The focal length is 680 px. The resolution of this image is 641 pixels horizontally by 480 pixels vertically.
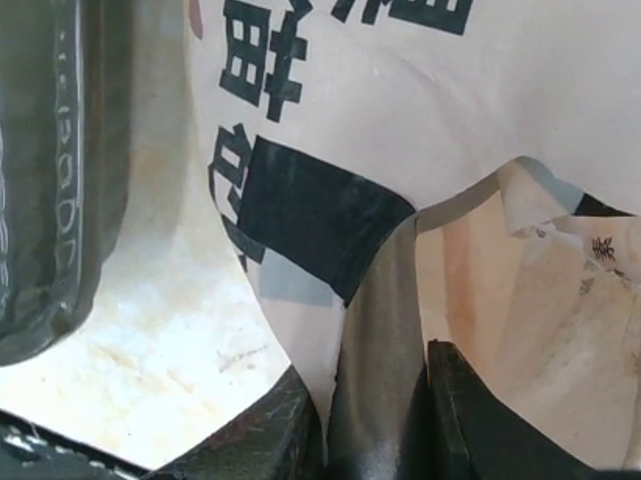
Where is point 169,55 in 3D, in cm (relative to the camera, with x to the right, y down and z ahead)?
(-6.7, -8.4, 32.0)

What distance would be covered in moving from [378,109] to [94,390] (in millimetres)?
337

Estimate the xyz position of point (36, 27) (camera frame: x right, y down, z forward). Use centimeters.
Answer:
(-9.6, -7.3, 24.6)

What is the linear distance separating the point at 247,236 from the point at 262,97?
2.4cm

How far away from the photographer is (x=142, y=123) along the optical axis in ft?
1.103

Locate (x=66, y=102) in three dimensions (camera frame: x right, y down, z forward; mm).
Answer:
(-92, -50, 262)

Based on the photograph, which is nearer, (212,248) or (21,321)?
(21,321)

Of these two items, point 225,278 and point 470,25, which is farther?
point 225,278

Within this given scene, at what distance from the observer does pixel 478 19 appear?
0.308 ft

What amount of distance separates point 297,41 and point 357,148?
0.021m

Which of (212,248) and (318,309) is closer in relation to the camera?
(318,309)

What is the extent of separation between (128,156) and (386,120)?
26.0cm

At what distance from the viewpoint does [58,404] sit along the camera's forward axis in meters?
0.402

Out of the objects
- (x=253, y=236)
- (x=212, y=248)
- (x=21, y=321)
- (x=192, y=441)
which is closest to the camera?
(x=253, y=236)

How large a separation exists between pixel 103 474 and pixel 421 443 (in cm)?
35.4

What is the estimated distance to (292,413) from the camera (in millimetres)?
99

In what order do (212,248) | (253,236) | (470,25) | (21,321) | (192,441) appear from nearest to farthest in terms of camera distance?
(470,25), (253,236), (21,321), (212,248), (192,441)

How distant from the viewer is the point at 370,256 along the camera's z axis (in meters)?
0.105

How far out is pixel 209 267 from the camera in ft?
1.155

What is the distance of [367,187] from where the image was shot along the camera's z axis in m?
0.105

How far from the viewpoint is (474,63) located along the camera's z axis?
0.095m

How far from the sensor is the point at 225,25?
0.415ft

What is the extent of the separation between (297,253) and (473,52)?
0.140 feet
